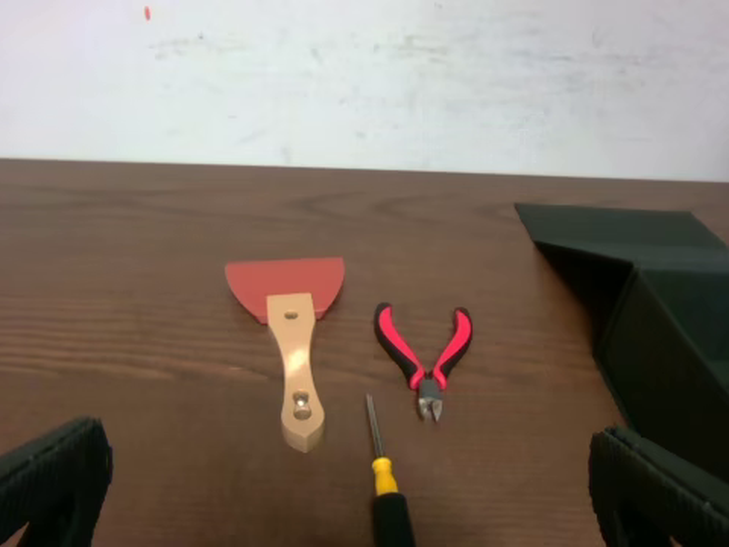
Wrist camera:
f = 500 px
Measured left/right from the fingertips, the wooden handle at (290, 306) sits 46 millimeters to the left.
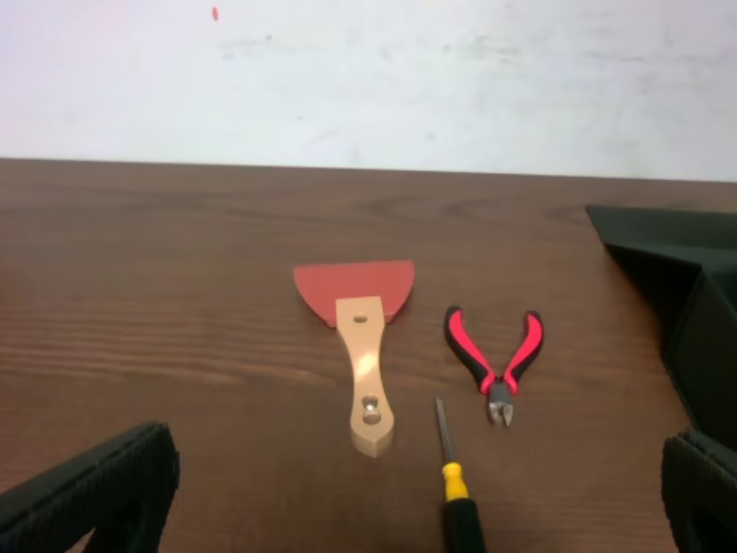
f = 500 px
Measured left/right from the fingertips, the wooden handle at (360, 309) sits 46 millimeters to the left.
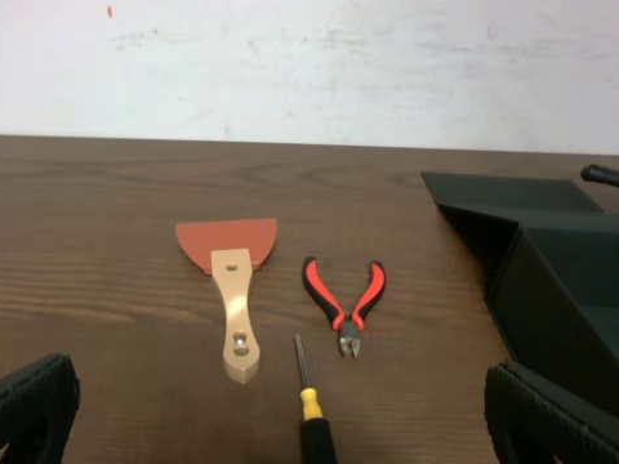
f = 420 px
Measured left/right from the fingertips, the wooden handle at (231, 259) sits 46 millimeters to the left.
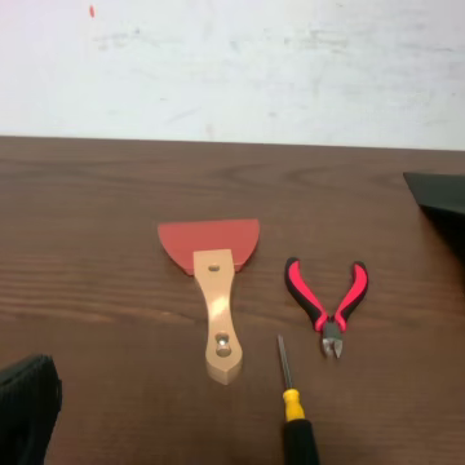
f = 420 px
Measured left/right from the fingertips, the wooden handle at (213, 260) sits 46 millimeters to the left.
